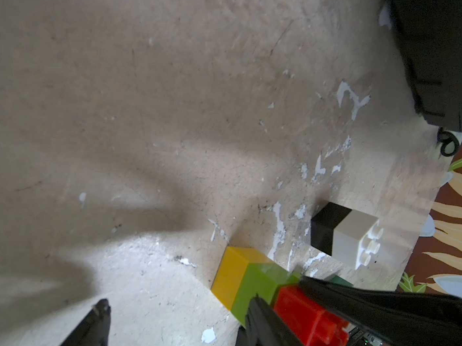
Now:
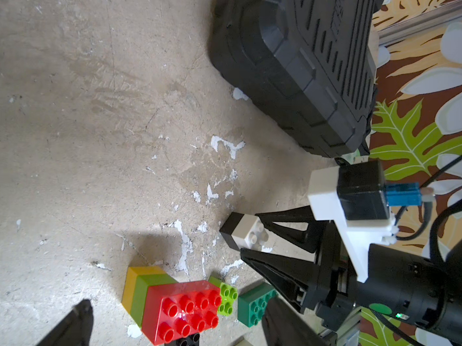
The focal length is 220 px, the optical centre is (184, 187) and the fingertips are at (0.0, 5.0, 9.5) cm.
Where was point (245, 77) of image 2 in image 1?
out of view
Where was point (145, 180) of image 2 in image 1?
[254, 141]
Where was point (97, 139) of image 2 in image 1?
[205, 62]
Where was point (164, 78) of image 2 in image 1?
out of view
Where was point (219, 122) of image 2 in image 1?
[354, 61]
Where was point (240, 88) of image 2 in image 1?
[392, 5]
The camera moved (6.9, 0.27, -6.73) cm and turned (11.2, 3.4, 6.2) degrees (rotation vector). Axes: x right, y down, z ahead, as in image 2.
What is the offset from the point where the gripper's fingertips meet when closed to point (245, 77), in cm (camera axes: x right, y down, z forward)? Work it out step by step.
Match in image 1: out of view, so can't triangulate
Depth by eye ~ 22.9 cm
Right of the camera ~ 6.4 cm
Down from the camera ~ -10.7 cm
From the fingertips = (right, down, depth) - fingertips = (6.4, -10.7, 22.9) - (0.0, 5.0, 9.5) = (6.4, -15.7, 13.4) cm
If I closed now, would that point be between the fingertips? no
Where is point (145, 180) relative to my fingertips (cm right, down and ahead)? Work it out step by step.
Match in image 1: (254, 141)
Lens distortion: small
Without the rotation = (254, 141) rotated by (-11.2, -3.4, -6.2) degrees = (236, 179)
Disparity in x = 236 - 145 = 91 px
Pixels from centre = 236 - 184 = 52 px
Depth = (focal length * move right - pixels from centre * move ahead) / disparity = (220 * 6.9 - 52 * (-6.73)) / 91 = (1518 - (-349.96)) / 91 = 1867.96 / 91 = 20.5 cm
Right of the camera = (x - centre x) * depth / focal length = (145 - 184) * 20.5 / 220 = -3.6 cm
Down from the camera = (y - centre y) * depth / focal length = (180 - 187) * 20.5 / 220 = -0.7 cm
From the fingertips = (right, down, depth) - fingertips = (-3.6, -0.7, 20.5) - (0.0, 5.0, 9.5) = (-3.6, -5.7, 11.0) cm
If I closed now, would that point be between the fingertips? no
